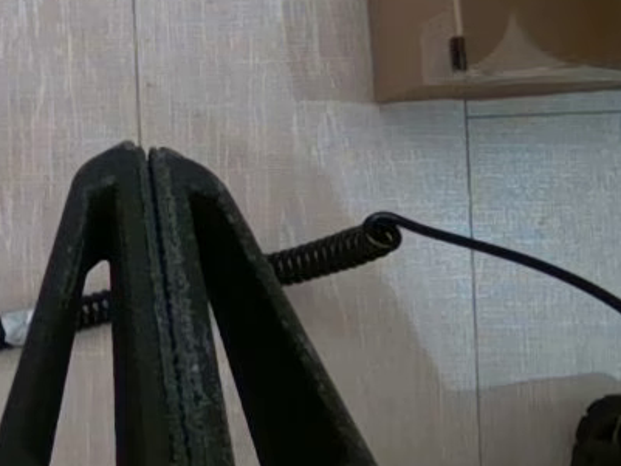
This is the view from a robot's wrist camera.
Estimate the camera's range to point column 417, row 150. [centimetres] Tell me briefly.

The z-distance from the camera to point column 417, row 150 is 68.5 centimetres.

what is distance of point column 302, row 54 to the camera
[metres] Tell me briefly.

Point column 302, row 54 has a depth from the camera of 0.667 metres.

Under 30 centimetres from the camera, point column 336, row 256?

no

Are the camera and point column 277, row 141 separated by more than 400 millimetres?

yes

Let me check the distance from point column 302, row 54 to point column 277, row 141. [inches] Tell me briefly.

The distance of point column 302, row 54 from point column 277, row 141 is about 2.3 inches.

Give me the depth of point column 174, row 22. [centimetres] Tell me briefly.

In this image, the depth of point column 174, row 22 is roughly 64.6 centimetres.

